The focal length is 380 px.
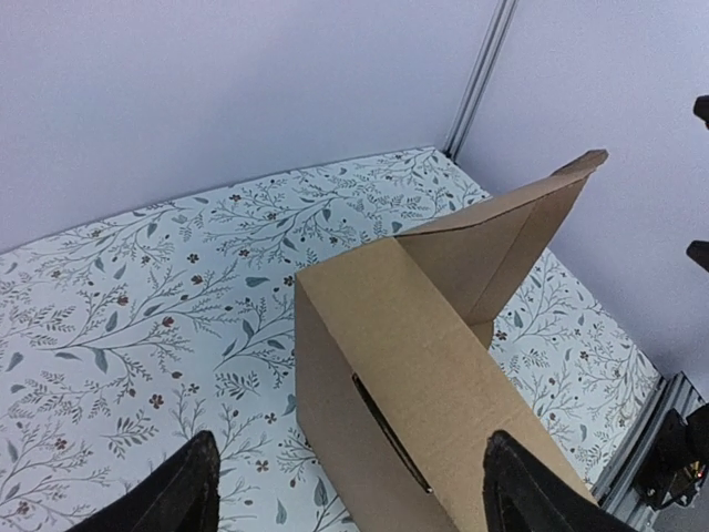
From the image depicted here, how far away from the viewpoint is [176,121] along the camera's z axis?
0.49 m

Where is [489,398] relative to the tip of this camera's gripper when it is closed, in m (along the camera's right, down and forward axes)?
(0.061, 0.009, 0.061)

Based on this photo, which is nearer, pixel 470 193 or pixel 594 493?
pixel 594 493

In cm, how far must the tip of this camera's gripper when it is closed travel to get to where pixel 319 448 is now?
26.2

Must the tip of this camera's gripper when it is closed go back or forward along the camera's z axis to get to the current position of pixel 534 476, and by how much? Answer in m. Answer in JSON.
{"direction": "back", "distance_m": 0.025}

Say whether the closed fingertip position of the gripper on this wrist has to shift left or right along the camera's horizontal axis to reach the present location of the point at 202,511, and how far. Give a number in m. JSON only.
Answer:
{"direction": "left", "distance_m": 0.039}

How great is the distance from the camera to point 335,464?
28.3 cm

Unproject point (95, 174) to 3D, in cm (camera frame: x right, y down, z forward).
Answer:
(-37.6, -12.6, 46.1)

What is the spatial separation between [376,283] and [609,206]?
642mm

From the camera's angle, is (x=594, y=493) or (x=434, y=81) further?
(x=434, y=81)

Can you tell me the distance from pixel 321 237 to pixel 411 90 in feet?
1.19

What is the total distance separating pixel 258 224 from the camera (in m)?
0.57

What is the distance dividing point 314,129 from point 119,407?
0.53 metres

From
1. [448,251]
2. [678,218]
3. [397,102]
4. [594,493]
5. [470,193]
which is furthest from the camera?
[470,193]

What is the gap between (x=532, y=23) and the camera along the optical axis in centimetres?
60.5

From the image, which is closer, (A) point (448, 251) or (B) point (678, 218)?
(A) point (448, 251)

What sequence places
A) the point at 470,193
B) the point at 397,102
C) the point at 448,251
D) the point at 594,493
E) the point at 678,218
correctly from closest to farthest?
the point at 448,251, the point at 594,493, the point at 678,218, the point at 397,102, the point at 470,193

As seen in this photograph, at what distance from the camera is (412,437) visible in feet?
0.46

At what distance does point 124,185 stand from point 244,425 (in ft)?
1.31

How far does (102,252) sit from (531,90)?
0.83 meters

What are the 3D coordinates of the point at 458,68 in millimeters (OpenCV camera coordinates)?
(228, -408, 712)

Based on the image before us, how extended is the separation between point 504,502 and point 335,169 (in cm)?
68.0

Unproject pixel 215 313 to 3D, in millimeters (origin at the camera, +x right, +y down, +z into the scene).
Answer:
(-170, 66, 452)

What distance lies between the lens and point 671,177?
0.48 metres

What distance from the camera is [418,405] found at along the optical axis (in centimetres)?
15.1

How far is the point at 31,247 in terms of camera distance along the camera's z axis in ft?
1.46

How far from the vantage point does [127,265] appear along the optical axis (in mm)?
469
